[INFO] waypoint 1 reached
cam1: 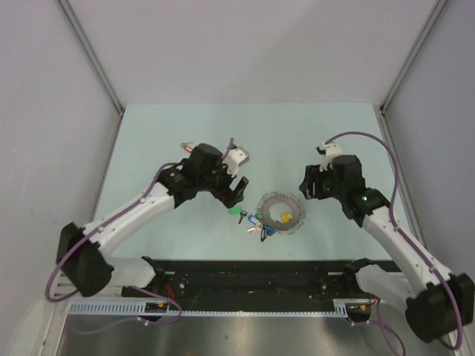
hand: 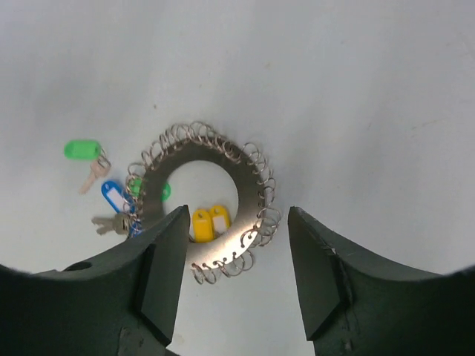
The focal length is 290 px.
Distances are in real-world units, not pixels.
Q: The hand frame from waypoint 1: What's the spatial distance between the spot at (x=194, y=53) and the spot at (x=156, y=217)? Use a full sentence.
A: The distance from the spot at (x=194, y=53) to the spot at (x=156, y=217) is 184 mm.
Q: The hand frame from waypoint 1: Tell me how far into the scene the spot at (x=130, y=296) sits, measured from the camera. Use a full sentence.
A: In camera coordinates, the spot at (x=130, y=296) has a depth of 72 mm.
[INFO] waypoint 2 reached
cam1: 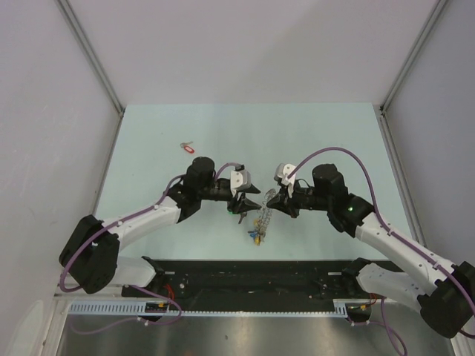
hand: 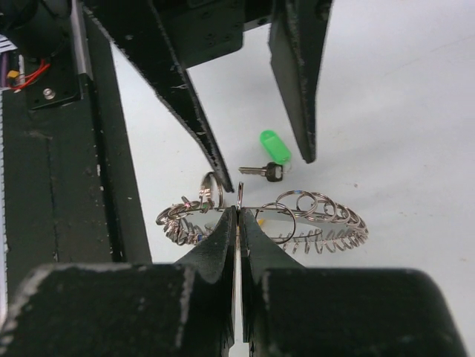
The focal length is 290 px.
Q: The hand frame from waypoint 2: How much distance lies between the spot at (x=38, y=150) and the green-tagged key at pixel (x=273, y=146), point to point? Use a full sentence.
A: The green-tagged key at pixel (x=273, y=146) lies at a distance from the spot at (x=38, y=150) of about 297 mm.
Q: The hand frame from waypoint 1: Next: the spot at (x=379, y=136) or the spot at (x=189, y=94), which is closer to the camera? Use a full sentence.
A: Between the spot at (x=379, y=136) and the spot at (x=189, y=94), the one more in the foreground is the spot at (x=379, y=136).
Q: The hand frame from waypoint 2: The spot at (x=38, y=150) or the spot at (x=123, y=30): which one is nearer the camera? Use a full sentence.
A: In the depth comparison of the spot at (x=38, y=150) and the spot at (x=123, y=30), the closer one is the spot at (x=123, y=30).
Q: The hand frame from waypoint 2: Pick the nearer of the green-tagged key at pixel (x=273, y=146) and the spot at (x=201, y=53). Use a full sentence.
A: In the depth comparison of the green-tagged key at pixel (x=273, y=146) and the spot at (x=201, y=53), the closer one is the spot at (x=201, y=53).
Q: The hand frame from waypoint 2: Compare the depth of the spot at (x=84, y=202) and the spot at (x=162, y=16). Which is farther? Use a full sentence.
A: Out of the spot at (x=84, y=202) and the spot at (x=162, y=16), the one further from the camera is the spot at (x=84, y=202).
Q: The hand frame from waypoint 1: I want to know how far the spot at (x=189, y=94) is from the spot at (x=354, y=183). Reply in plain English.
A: Straight-line distance, the spot at (x=189, y=94) to the spot at (x=354, y=183): 196 mm.
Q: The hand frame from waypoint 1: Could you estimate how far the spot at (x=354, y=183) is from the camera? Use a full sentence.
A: From where the picture was taken, the spot at (x=354, y=183) is about 277 mm away.
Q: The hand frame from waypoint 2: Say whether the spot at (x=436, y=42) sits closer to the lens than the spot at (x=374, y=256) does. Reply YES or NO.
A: NO
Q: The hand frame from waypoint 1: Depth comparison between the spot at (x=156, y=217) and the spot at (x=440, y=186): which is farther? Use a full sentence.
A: From the camera's viewpoint, the farther of the spot at (x=156, y=217) and the spot at (x=440, y=186) is the spot at (x=156, y=217).
